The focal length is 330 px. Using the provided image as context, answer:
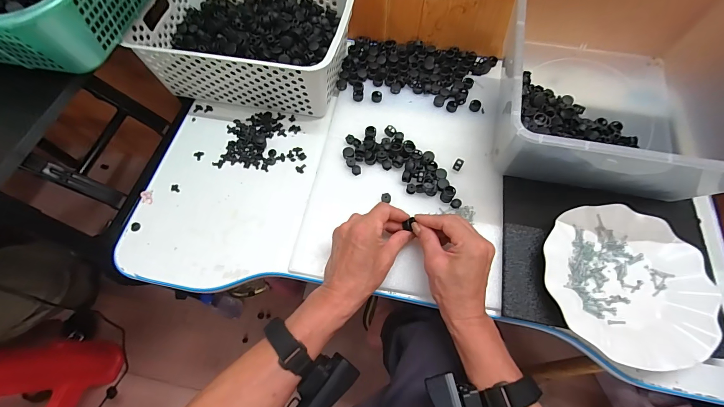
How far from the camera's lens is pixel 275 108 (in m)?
0.528

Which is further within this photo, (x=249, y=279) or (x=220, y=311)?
(x=220, y=311)

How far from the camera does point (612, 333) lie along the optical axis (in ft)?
1.230

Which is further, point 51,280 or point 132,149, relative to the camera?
point 132,149

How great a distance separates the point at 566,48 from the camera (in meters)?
0.535

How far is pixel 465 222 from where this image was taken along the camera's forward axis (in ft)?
1.226

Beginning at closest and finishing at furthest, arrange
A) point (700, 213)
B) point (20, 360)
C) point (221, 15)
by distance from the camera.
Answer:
point (700, 213) < point (221, 15) < point (20, 360)

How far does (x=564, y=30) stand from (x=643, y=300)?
42.6 cm

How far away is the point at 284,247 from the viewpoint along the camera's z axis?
0.438m

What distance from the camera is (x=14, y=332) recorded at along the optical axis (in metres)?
0.623

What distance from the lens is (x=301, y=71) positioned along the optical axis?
43.8cm

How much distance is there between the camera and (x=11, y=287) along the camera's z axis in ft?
1.935

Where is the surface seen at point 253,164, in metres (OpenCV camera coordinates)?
(-0.163, -0.058, 0.496)

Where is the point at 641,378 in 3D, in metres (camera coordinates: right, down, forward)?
(0.316, 0.197, 0.374)

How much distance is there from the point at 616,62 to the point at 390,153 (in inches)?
15.11

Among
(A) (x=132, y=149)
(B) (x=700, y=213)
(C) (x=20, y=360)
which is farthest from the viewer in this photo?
(A) (x=132, y=149)

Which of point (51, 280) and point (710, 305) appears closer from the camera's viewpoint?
point (710, 305)

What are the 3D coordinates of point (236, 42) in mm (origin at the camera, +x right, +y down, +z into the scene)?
(-189, -244, 500)

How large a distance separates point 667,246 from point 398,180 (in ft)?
1.112

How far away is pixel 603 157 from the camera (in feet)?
1.408

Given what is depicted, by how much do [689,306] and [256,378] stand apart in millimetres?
480

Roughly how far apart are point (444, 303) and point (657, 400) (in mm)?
981

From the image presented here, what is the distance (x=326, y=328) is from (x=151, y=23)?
0.530m
